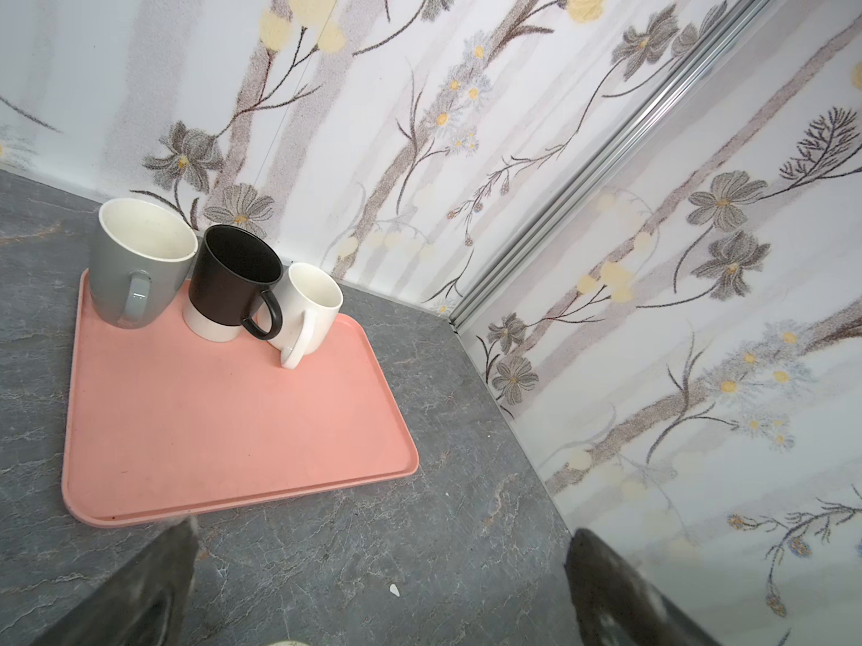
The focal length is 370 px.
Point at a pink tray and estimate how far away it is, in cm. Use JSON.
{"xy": [198, 430], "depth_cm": 35.8}
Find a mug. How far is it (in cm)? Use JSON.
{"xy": [139, 288], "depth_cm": 31.2}
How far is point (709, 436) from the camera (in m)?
0.61
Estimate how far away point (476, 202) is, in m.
0.78
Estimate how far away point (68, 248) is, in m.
0.41
